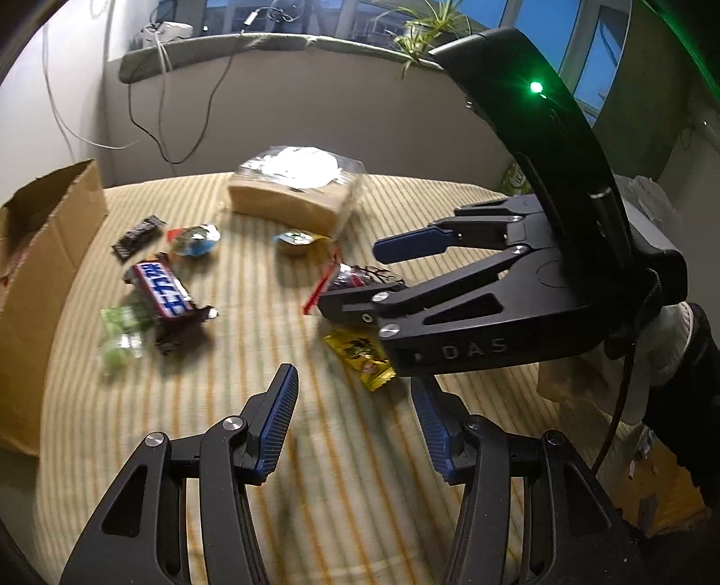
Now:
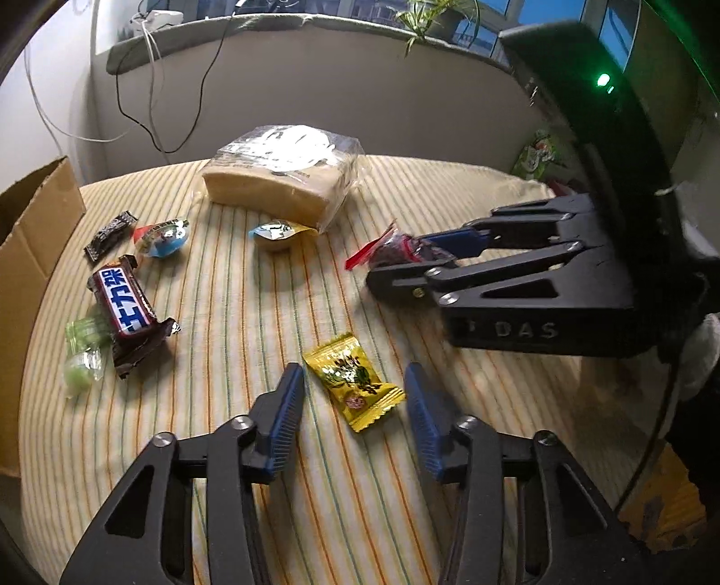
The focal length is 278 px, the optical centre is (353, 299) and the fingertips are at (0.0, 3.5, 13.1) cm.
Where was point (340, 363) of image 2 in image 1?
[354, 343]
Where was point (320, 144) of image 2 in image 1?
[331, 165]
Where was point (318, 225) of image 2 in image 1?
[330, 234]
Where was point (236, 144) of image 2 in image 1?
[255, 162]
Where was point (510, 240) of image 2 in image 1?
[471, 239]
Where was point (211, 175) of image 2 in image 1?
[235, 188]
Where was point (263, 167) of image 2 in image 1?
[282, 183]
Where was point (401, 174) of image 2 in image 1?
[397, 192]
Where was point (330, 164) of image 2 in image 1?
[340, 183]
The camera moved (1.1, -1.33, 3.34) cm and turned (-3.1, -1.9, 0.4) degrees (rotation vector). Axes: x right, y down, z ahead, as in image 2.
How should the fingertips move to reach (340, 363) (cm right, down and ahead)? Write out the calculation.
Match in image 1: (354, 343)
Lens distortion: small
Without the rotation = (354, 343) rotated by (3.1, 1.9, -0.4) degrees = (363, 328)
Disparity in y = 328 - 363 = -35 px
Pixels from centre = 328 - 299 = 29 px
Depth = (focal length × move down - pixels from centre × move ahead) / disparity = (278 × (-1.33) - 29 × 3.34) / (-35) = (-369.74 - 96.86) / (-35) = -466.6 / (-35) = 13.3 cm
Right of the camera = (x - centre x) × depth / focal length = (340 - 353) × 13.3 / 278 = -0.6 cm
Down from the camera = (y - centre y) × depth / focal length = (363 - 299) × 13.3 / 278 = 3.1 cm
Offset = (right, down, depth) - fingertips = (-0.6, 3.1, 13.3) - (0.0, 3.5, 13.1) = (-0.6, -0.4, 0.2) cm
Would the fingertips close on that exact spot? yes
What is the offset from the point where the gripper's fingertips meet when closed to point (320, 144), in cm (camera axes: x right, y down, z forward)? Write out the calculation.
Match in image 1: (331, 165)
Lens distortion: too large to triangulate
Depth by eye ≈ 19.3 cm
Right of the camera ≈ -2.6 cm
Down from the camera ≈ -12.2 cm
Offset = (right, down, depth) - fingertips = (-2.6, -12.2, 19.3) - (0.0, 3.5, 13.1) = (-2.6, -15.7, 6.2) cm
Would the fingertips close on that exact spot? no
